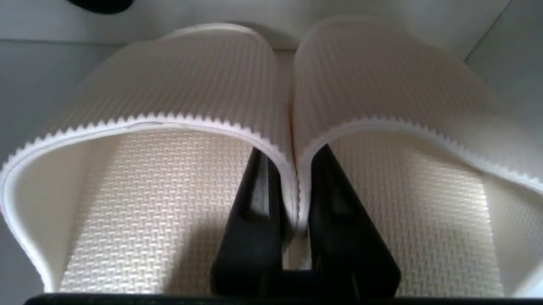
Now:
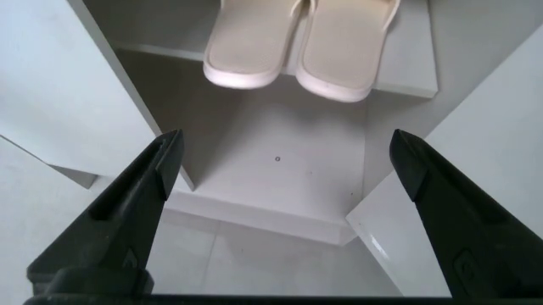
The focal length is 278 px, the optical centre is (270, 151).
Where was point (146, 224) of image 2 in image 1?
on the gripper
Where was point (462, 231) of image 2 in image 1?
on the gripper
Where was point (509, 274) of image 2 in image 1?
on the gripper
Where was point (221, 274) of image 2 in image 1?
out of view
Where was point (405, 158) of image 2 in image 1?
on the gripper
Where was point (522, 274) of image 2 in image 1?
on the gripper
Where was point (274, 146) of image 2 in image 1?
out of view
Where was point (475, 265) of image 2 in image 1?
on the gripper
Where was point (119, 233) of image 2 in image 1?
on the gripper
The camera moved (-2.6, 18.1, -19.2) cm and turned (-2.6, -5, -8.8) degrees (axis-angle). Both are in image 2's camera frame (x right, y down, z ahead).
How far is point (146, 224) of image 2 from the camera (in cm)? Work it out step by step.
Same point in image 1: it moves with the camera, so can't triangulate
Estimated depth ≈ 8.9 cm
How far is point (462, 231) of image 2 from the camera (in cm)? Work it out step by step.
Same point in image 1: it moves with the camera, so can't triangulate
Estimated depth ≈ 8.0 cm
